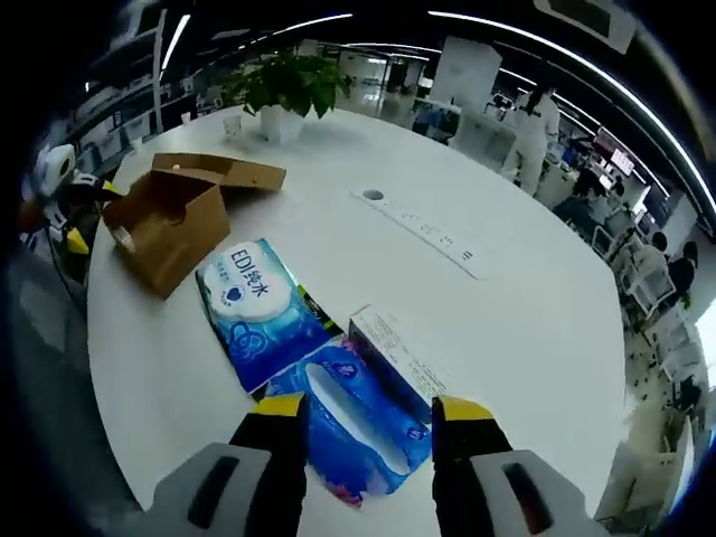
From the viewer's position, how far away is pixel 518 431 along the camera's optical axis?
20.4cm

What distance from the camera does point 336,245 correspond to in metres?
0.340

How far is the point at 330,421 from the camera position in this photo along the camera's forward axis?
0.477 ft

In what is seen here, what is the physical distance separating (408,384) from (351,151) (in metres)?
0.624

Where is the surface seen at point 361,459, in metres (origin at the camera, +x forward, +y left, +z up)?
(0.133, 0.006, -0.119)

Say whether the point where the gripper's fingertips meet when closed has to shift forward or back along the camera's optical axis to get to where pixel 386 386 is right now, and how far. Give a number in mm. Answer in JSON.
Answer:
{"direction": "forward", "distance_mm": 50}

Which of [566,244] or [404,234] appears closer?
[404,234]

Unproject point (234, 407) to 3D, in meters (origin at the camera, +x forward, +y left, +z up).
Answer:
(0.184, 0.134, -0.118)

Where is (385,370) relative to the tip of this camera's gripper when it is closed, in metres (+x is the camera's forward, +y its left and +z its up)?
(0.057, -0.001, -0.012)

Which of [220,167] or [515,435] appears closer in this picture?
[515,435]

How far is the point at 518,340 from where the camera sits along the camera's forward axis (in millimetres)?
286

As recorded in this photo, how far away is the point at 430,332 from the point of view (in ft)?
0.901

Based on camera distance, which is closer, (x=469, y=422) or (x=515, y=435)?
(x=469, y=422)

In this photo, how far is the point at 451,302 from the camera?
0.308m

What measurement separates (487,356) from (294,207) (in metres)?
0.380

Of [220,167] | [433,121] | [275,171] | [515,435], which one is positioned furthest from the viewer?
[433,121]

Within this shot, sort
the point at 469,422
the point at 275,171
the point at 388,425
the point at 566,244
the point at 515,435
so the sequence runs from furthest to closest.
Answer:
the point at 566,244 > the point at 275,171 > the point at 515,435 > the point at 388,425 > the point at 469,422

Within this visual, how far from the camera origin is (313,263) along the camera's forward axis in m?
0.312

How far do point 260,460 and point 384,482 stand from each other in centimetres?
12.4

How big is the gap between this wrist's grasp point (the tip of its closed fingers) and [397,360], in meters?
0.056

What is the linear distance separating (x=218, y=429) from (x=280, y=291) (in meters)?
0.155

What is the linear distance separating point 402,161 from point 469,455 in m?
0.670

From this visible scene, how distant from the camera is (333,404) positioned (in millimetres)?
153

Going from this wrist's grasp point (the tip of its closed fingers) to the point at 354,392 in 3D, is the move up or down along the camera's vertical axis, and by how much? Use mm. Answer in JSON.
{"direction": "down", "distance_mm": 22}

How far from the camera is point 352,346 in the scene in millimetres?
200

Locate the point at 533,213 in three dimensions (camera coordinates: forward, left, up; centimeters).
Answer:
(57.8, -50.3, 23.2)

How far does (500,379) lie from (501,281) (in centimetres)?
17.5
